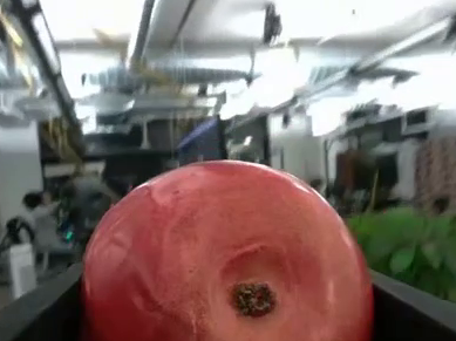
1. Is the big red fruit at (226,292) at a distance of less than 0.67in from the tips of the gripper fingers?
Nope
